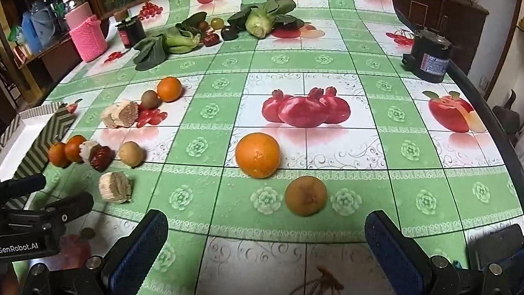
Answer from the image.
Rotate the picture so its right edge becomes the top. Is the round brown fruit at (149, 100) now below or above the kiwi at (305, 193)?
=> below
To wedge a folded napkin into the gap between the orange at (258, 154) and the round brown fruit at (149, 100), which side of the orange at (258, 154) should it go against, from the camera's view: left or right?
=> left
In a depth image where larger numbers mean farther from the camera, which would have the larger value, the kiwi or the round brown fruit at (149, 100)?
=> the round brown fruit
